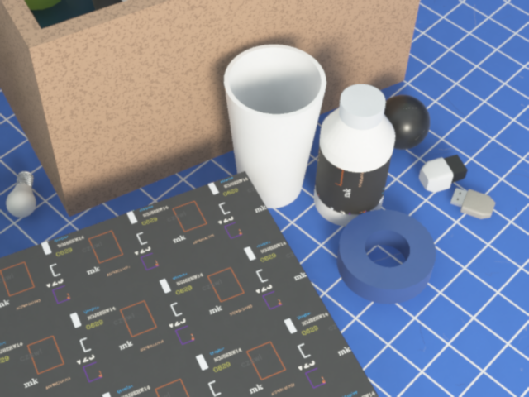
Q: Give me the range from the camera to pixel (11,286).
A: 59.9 cm
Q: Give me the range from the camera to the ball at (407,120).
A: 71.4 cm
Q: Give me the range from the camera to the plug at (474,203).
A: 70.7 cm
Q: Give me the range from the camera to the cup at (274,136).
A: 63.1 cm
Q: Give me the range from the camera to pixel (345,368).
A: 56.9 cm
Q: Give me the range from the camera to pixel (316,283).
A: 66.9 cm
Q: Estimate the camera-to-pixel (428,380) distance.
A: 62.5 cm
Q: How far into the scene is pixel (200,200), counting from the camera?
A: 64.4 cm
